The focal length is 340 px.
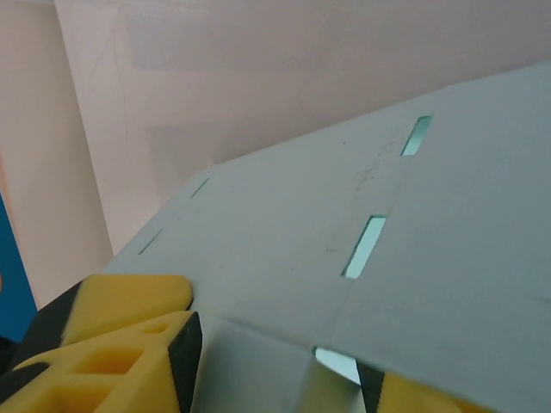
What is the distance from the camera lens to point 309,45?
180 millimetres

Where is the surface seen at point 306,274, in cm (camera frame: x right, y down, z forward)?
(0.9, 1.9, 9.4)

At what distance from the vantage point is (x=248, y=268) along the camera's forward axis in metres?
0.111

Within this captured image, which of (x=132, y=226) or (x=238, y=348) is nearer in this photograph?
(x=238, y=348)

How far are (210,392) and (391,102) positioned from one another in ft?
0.447

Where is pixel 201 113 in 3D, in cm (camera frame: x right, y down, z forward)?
(-5.8, -7.6, 27.4)

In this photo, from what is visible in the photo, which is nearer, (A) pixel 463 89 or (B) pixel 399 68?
(A) pixel 463 89

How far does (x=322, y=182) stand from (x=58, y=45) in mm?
627

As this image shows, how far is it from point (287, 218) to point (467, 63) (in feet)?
0.298

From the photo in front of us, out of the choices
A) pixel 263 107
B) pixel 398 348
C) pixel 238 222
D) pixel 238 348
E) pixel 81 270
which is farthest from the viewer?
pixel 81 270

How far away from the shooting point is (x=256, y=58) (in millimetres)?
212

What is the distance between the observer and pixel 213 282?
0.381 feet

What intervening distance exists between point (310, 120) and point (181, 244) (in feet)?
0.323

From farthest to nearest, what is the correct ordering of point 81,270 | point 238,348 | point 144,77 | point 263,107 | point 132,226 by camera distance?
point 81,270
point 132,226
point 144,77
point 263,107
point 238,348

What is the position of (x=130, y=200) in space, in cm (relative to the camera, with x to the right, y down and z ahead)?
(-19.6, -0.8, 46.0)

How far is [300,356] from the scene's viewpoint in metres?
0.075

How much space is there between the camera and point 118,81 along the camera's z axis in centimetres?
38.8

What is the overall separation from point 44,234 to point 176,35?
18.42 inches

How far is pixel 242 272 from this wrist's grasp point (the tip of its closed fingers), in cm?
2.4

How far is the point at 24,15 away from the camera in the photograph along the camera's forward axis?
525mm

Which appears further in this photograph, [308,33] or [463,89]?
[308,33]

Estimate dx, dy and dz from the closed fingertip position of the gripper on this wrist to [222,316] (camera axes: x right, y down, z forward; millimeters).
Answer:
(-16, -1, 5)

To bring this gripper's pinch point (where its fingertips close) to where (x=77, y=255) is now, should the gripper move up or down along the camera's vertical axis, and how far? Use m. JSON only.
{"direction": "down", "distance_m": 0.056}

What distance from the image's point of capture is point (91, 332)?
0.097 meters

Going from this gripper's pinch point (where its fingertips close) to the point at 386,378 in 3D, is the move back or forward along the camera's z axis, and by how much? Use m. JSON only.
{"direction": "back", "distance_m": 0.027}

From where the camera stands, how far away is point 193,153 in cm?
29.9

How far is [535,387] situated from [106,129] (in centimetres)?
51.1
